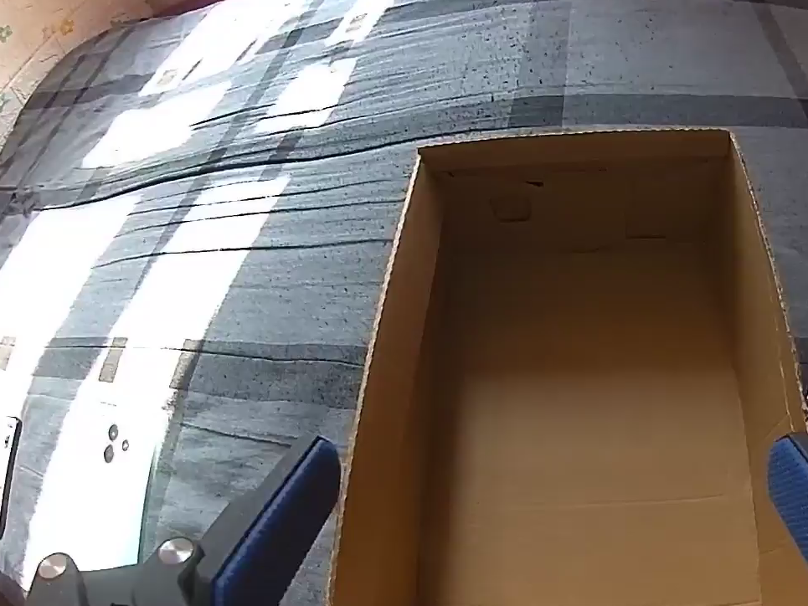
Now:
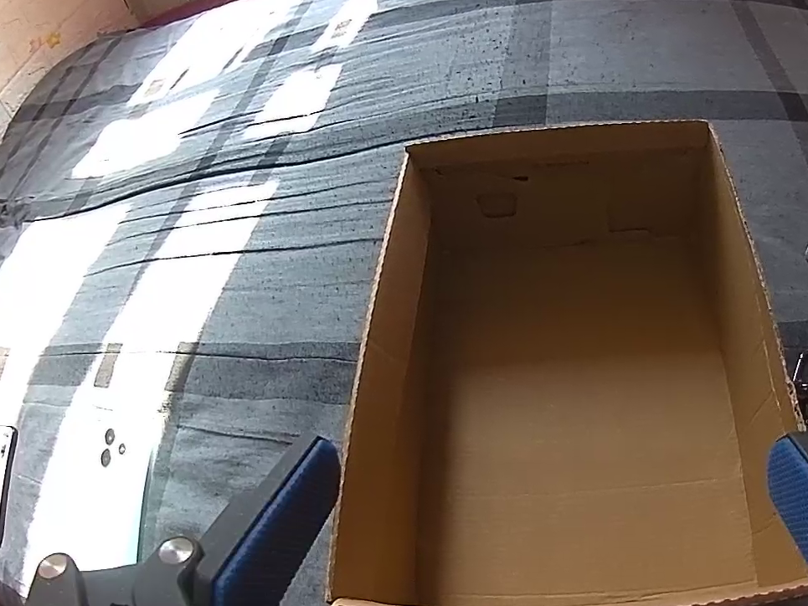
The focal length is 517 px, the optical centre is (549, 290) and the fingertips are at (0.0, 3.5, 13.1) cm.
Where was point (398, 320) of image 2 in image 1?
[407, 324]
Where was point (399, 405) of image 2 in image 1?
[406, 413]
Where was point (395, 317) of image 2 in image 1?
[404, 321]
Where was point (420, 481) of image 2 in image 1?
[425, 490]
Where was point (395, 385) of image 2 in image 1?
[402, 391]
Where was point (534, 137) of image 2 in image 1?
[550, 141]
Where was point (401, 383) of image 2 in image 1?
[408, 389]
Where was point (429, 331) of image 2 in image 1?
[438, 336]
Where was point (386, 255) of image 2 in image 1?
[396, 257]
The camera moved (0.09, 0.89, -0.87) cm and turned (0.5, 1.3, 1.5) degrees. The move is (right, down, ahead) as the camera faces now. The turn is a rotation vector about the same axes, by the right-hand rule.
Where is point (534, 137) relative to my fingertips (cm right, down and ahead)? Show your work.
Match in image 1: (550, 141)
Lens distortion: small
Corrected for the turn = (550, 141) rotated by (-0.5, -1.3, -1.5) degrees = (534, 146)
Shift in y = 146 - 137 = 9 px, too small to triangulate
Depth ~ 34.3 cm
Right of the camera ~ -1.0 cm
Down from the camera ~ -10.5 cm
From the fingertips = (right, down, depth) - fingertips = (-1.0, -10.5, 34.3) - (0.0, 3.5, 13.1) = (-1.0, -14.0, 21.2) cm
Would the fingertips close on that exact spot? no
